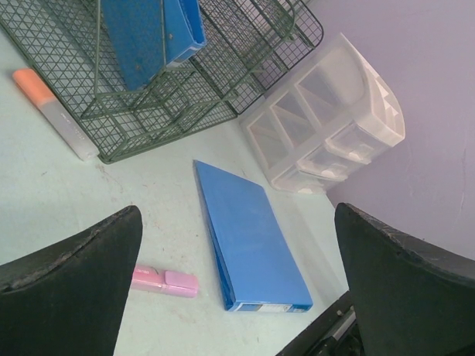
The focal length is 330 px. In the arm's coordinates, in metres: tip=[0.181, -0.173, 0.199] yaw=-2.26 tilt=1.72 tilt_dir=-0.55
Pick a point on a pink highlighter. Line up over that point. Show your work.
Pink highlighter: at (172, 282)
Spot straight below the gripper: (53, 351)
Offset right in the picture ≈ 0.078 m
Offset up in the picture ≈ 0.084 m
Picture right, in the arm's axes = (cos(yaw), sin(yaw)) = (cos(-2.26), sin(-2.26)) = (-0.636, -0.772)
Picture up, in the arm's axes = (-sin(yaw), cos(yaw)) = (0.772, -0.636)
Move = offset right × picture right + offset up × picture up = 0.078 × (-0.636, -0.772) + 0.084 × (0.772, -0.636) = (0.015, -0.114) m
Target = tip + move = (0.181, -0.173) + (0.015, -0.114) = (0.196, -0.287) m
Distance to move = √(0.015² + (-0.114)²) = 0.115 m
Lined up already (within 0.02 m)? 0.115 ≥ 0.02, so no
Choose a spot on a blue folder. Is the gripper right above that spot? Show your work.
Blue folder: at (263, 285)
Spot straight below the gripper: (53, 351)
Offset right in the picture ≈ 0.212 m
Offset up in the picture ≈ 0.139 m
Picture right, in the arm's axes = (cos(yaw), sin(yaw)) = (cos(-2.26), sin(-2.26)) = (-0.636, -0.772)
Picture up, in the arm's axes = (-sin(yaw), cos(yaw)) = (0.772, -0.636)
Move = offset right × picture right + offset up × picture up = 0.212 × (-0.636, -0.772) + 0.139 × (0.772, -0.636) = (-0.028, -0.252) m
Target = tip + move = (0.181, -0.173) + (-0.028, -0.252) = (0.153, -0.425) m
Distance to move = √((-0.028)² + (-0.252)²) = 0.254 m
Lined up (within 0.02 m)? 0.254 ≥ 0.02, so no
